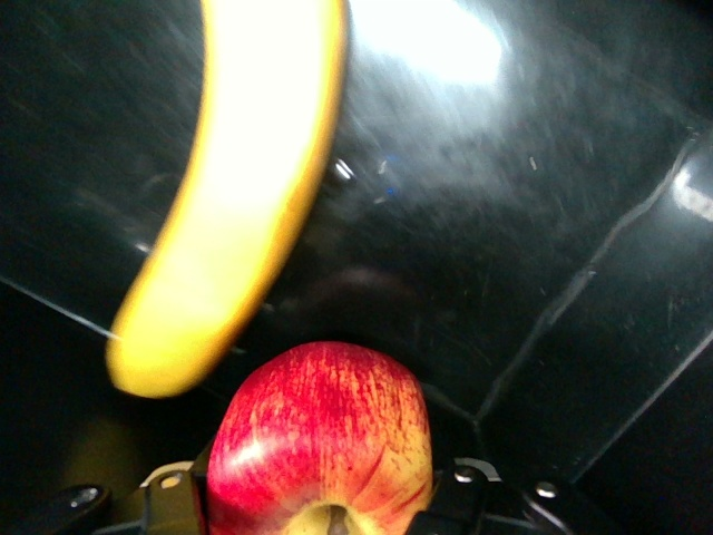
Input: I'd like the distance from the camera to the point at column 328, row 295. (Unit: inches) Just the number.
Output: 6.8
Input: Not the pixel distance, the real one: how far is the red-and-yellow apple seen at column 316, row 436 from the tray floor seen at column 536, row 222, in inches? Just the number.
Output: 4.2
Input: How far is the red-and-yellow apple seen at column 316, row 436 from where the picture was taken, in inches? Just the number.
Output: 4.1
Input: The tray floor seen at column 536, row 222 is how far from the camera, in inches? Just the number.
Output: 6.1
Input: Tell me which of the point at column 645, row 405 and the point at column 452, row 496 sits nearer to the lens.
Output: point at column 452, row 496
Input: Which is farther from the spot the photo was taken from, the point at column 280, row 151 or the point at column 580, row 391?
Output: point at column 580, row 391
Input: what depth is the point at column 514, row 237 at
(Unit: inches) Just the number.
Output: 6.2
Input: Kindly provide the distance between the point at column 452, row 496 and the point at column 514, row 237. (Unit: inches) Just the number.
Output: 3.6
